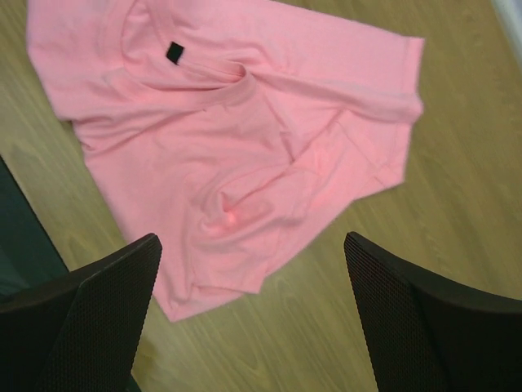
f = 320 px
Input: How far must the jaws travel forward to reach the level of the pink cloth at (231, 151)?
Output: Roughly 20.2 cm.
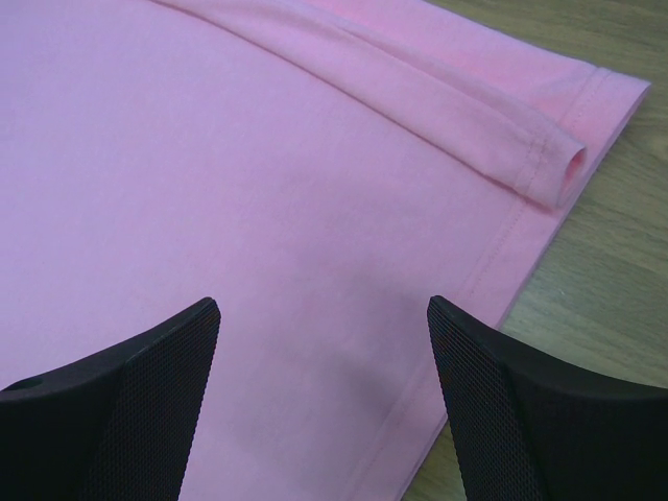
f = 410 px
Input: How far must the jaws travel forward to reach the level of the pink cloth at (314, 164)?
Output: Roughly 10.6 cm.
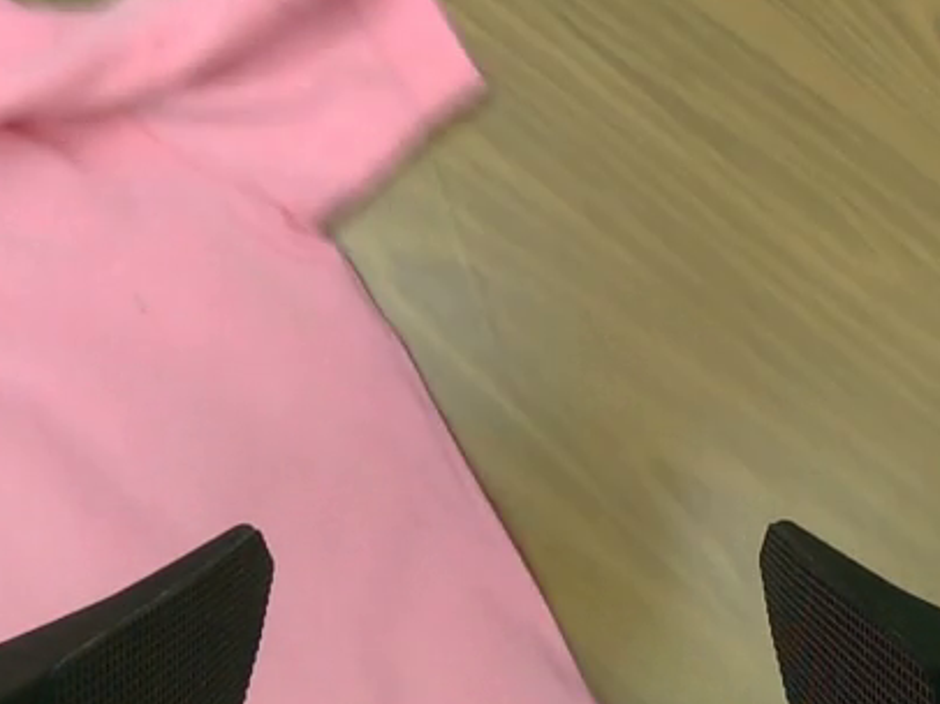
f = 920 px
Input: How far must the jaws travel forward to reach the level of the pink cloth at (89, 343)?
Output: Roughly 13.8 cm.
